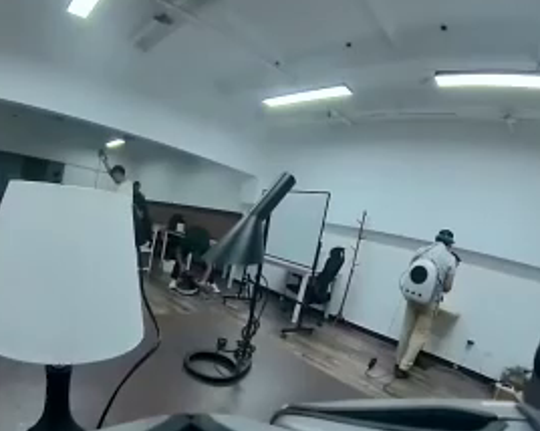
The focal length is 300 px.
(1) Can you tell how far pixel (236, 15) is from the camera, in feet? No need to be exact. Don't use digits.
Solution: Ten feet
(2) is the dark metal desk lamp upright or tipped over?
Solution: The dark metal desk lamp is standing upright on its base.
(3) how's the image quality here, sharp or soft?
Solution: Soft and a bit blurry
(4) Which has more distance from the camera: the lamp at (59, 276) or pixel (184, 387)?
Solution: Pixel (184, 387)
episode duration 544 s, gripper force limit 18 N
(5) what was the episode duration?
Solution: 544 s
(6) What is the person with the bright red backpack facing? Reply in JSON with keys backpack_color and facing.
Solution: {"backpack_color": "white, not red", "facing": "the wall"}
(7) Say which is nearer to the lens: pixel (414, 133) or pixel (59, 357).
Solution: Pixel (59, 357)
